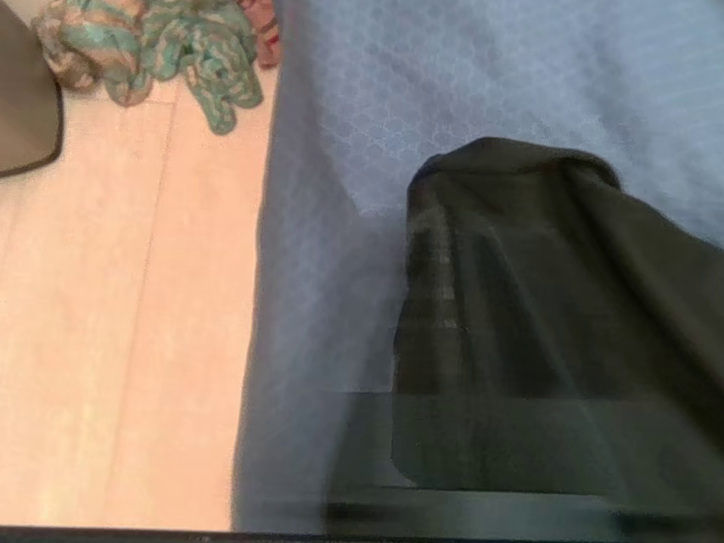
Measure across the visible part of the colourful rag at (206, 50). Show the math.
Physical span ≈ 23.6 cm
Edge pixels: (153, 1), (260, 100)
Span in pixels = √((260 - 153)² + (100 - 1)²) = 146 px
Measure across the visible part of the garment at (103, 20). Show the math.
Physical span ≈ 16.7 cm
Edge pixels: (38, 16), (139, 23)
Span in pixels = √((139 - 38)² + (23 - 16)²) = 101 px
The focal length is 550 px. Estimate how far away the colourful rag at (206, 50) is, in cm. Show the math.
Depth = focal length · physical span / span in pixels = 550 · 23.6 / 146 = 88.9 cm
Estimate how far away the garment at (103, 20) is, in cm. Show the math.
Depth = focal length · physical span / span in pixels = 550 · 16.7 / 101 = 90.9 cm
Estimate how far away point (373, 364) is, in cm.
20.1
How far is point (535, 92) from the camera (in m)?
0.220
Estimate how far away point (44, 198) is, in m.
0.871
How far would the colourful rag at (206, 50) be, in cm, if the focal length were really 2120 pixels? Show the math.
Depth = focal length · physical span / span in pixels = 2120 · 23.6 / 146 = 342.7 cm
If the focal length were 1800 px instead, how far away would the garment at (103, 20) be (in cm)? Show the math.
Depth = focal length · physical span / span in pixels = 1800 · 16.7 / 101 = 297.6 cm
